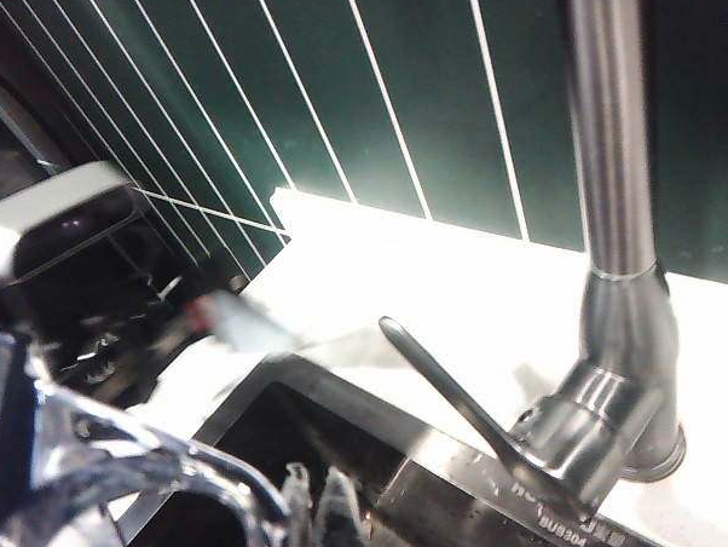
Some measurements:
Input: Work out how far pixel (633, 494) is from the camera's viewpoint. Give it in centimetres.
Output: 28.1
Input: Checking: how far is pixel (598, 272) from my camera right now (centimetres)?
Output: 20.7
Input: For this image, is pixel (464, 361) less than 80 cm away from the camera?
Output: Yes.
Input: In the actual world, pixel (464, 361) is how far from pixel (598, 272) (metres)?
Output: 0.181
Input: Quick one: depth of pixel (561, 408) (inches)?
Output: 8.9
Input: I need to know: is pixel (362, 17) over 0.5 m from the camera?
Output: No.
